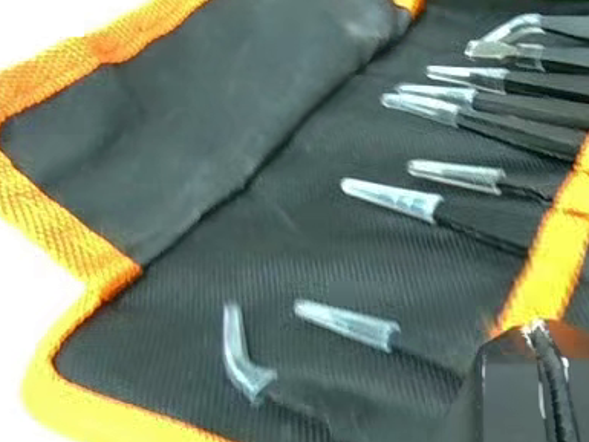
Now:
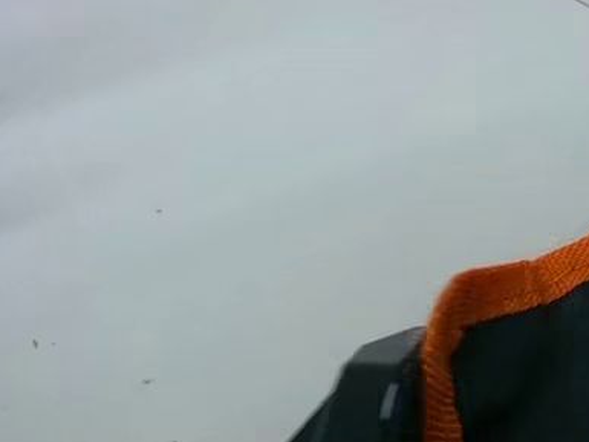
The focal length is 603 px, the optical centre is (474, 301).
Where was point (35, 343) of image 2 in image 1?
out of view
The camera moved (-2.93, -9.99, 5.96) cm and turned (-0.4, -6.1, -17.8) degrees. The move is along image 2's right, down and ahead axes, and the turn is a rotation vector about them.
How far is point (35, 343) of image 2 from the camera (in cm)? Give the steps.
Match in image 1: out of view, so can't triangulate
Estimated depth ≈ 12.5 cm
